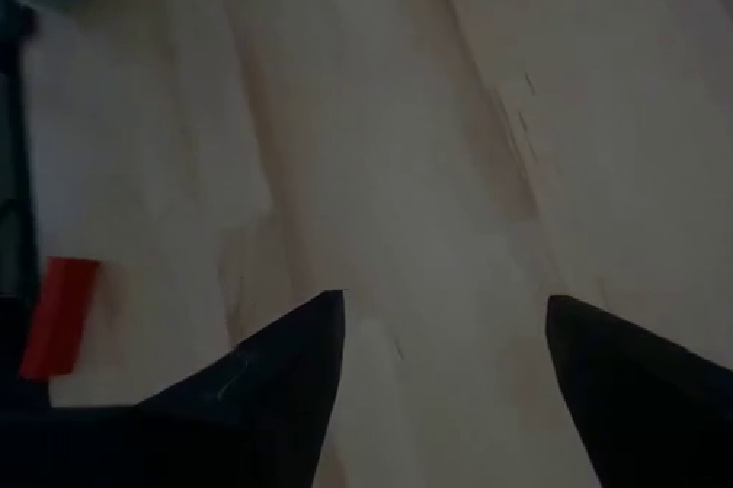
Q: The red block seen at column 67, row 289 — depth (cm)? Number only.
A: 29.9
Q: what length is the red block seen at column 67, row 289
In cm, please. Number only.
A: 7.5
